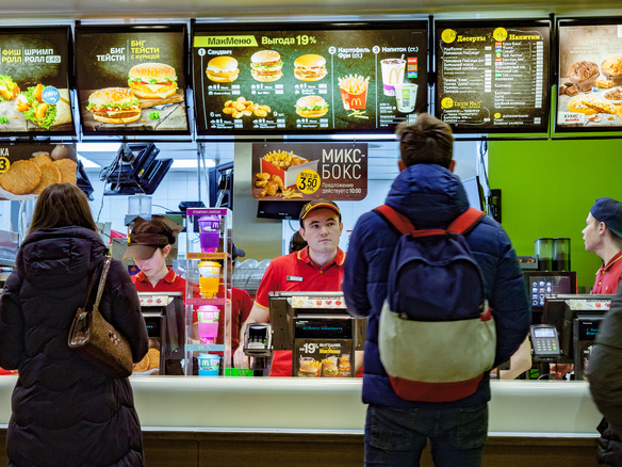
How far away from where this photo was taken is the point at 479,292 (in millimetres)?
1953

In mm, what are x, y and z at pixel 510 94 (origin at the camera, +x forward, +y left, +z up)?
(4574, -1249, 872)

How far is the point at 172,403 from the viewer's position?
2.84 m

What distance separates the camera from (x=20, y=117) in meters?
4.60

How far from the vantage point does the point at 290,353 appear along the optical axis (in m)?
3.88

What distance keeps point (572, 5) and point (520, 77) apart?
605mm

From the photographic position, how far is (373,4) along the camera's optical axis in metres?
4.67

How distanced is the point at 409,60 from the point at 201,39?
4.34ft

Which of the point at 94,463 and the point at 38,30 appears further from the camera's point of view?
the point at 38,30

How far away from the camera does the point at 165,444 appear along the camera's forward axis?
284cm

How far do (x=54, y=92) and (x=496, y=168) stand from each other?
4.29 m

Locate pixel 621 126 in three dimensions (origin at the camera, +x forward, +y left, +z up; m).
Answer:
(4.57, -1.92, 0.66)

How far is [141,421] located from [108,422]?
23.3 inches

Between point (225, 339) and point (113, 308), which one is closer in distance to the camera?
point (113, 308)

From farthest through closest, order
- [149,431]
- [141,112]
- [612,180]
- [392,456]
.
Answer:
[612,180] > [141,112] > [149,431] > [392,456]

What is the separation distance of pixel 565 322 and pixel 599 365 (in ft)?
5.51

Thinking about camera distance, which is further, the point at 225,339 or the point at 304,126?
the point at 304,126

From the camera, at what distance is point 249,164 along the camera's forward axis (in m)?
7.13

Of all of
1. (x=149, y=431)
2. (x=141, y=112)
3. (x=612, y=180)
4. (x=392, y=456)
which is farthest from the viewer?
(x=612, y=180)

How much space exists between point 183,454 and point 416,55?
2.88 m

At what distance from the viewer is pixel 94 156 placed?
38.4 ft

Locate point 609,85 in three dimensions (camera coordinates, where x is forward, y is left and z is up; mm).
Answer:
(4541, -1842, 911)

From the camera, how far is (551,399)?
281 centimetres
